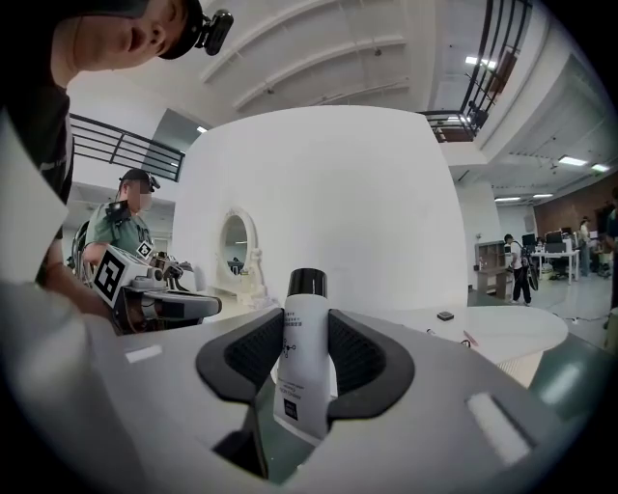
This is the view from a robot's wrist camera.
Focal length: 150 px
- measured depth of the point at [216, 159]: 6 ft.
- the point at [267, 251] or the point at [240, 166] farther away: The point at [240, 166].
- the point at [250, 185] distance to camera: 4 ft.
